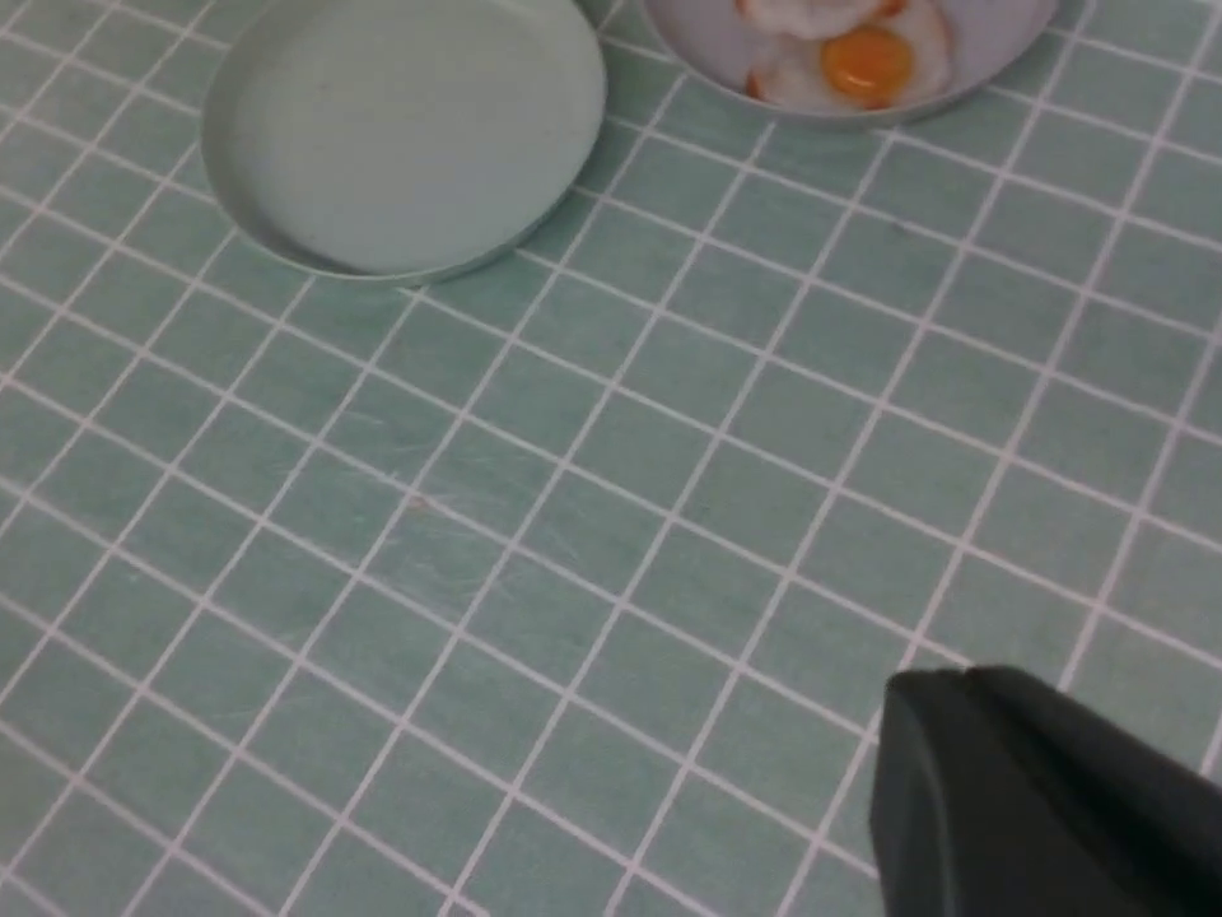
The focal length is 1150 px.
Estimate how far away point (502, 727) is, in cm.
42.4
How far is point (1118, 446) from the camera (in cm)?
43.3
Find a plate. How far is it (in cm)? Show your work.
Position in the image: (400, 125)
Edge pixels: (201, 142), (593, 142)
Size in pixels = 593 - 201 = 392 px
Actual size ≈ 18.9 cm
Depth = focal length × actual size / size in pixels = 1150 × 18.9 / 392 = 55.4 cm
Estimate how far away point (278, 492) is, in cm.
48.1
